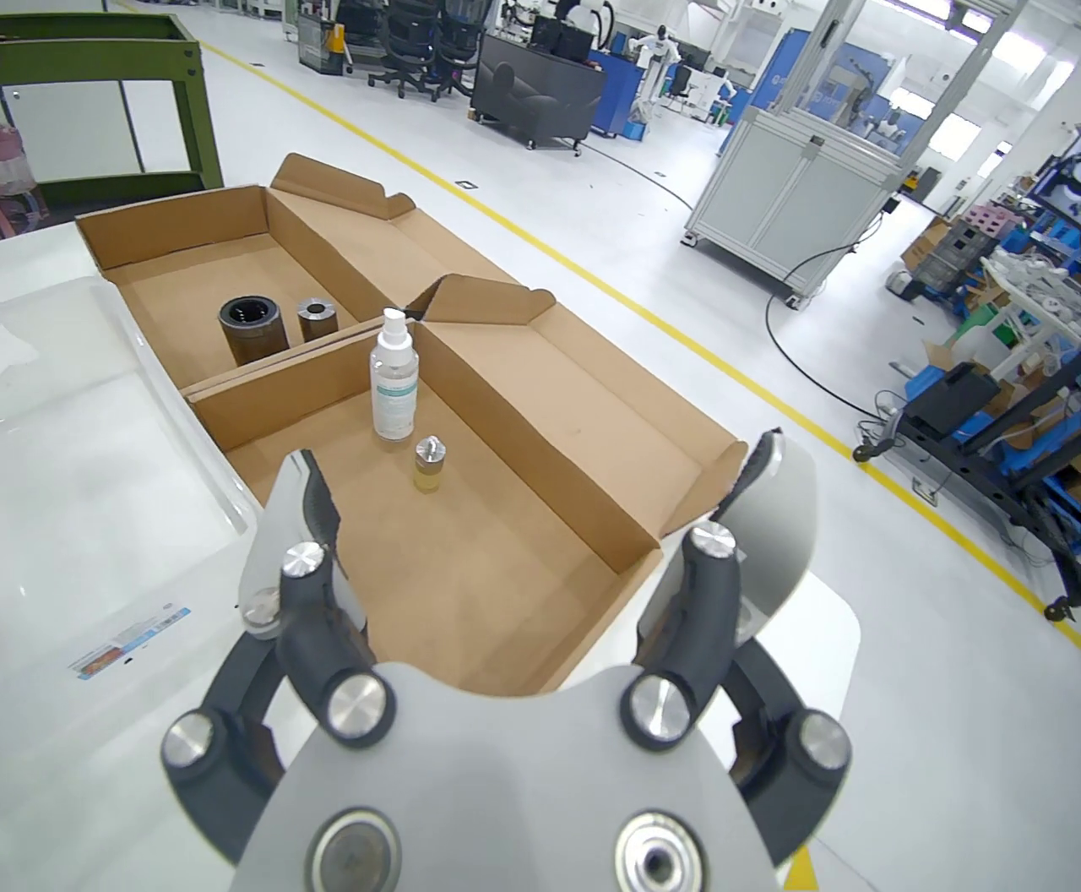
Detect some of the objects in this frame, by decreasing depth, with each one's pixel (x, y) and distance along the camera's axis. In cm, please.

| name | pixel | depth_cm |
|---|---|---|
| black office chair | [679, 89] | 574.7 |
| blue cabinet | [623, 78] | 362.6 |
| cardboard box | [922, 246] | 353.2 |
| black office chair | [459, 31] | 309.1 |
| black office chair | [407, 27] | 298.5 |
| white machine cabinet | [798, 180] | 223.0 |
| cardboard box | [319, 230] | 48.3 |
| dark metal cylinder | [317, 318] | 40.8 |
| cardboard box | [540, 476] | 38.6 |
| dark metal cylinder | [253, 328] | 35.2 |
| small metal-capped glass vial | [430, 452] | 34.2 |
| clear spray bottle | [393, 361] | 32.5 |

